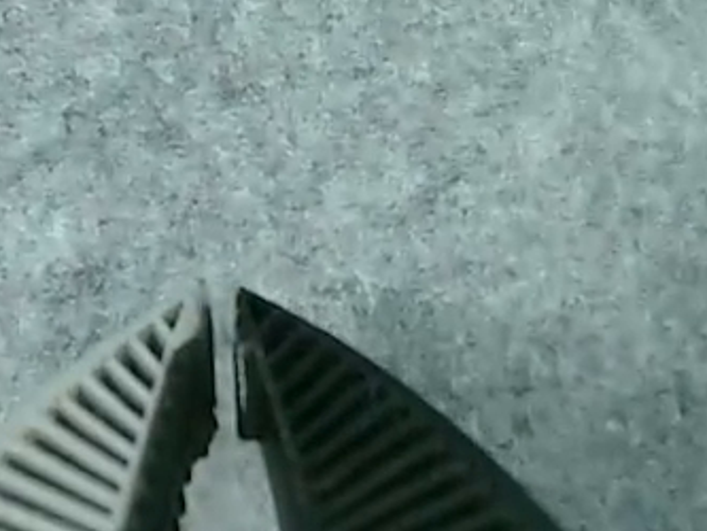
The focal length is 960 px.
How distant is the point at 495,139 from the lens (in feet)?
0.610

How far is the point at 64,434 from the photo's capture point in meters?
0.101

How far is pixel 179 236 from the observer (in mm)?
184

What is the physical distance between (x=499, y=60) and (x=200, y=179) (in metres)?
0.063

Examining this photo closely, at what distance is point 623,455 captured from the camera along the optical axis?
0.614ft

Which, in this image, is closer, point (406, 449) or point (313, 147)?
point (406, 449)

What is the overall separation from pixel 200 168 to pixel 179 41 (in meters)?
0.025

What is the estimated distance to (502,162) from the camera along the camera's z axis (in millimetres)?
186

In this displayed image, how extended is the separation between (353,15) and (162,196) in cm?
5.1

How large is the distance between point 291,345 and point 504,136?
0.270ft

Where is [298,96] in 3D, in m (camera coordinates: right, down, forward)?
(-0.011, -0.033, 0.184)

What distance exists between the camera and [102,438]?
0.101m

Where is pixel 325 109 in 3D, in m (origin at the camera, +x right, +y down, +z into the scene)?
(-0.005, -0.030, 0.185)

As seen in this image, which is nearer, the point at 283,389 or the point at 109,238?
the point at 283,389

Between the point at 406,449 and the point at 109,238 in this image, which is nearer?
the point at 406,449

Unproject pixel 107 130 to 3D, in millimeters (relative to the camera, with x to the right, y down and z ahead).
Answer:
(-48, -26, 183)

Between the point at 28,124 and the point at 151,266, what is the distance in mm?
37

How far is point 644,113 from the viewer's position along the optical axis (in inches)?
7.36

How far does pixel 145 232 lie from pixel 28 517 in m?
0.098

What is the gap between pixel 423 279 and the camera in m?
0.185

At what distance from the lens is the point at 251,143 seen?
0.184 metres
